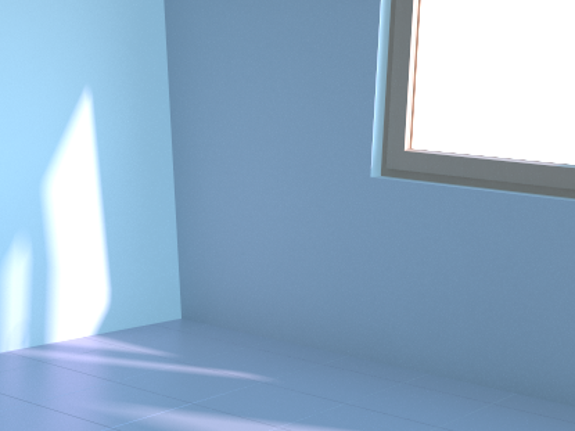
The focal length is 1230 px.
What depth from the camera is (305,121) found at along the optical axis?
492 cm

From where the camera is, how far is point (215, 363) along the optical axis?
15.2 ft

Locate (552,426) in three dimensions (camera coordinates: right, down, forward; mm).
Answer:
(861, 685, 4118)

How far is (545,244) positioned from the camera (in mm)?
4380

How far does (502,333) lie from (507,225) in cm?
39

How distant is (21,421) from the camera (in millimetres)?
3787

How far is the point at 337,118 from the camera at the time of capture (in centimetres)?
483

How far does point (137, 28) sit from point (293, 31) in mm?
702

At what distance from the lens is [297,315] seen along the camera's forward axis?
5019 mm

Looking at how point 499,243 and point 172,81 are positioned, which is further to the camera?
point 172,81

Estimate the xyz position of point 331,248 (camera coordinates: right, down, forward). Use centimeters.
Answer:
(17, 13, 490)

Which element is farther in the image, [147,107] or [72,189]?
[147,107]

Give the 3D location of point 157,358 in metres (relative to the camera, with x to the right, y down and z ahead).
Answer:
(-0.49, 0.54, 4.67)

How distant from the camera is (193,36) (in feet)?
17.1

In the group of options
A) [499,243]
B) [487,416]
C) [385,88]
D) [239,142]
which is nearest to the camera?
[487,416]

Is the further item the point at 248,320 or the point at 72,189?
the point at 248,320

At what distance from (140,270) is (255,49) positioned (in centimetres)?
105

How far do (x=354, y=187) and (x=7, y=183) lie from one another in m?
1.33

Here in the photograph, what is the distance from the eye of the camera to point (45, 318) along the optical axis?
4751mm

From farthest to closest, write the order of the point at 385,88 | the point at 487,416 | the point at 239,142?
1. the point at 239,142
2. the point at 385,88
3. the point at 487,416

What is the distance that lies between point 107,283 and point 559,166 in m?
1.85

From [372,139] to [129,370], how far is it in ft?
4.17

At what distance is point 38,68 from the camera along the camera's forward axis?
4.69 m
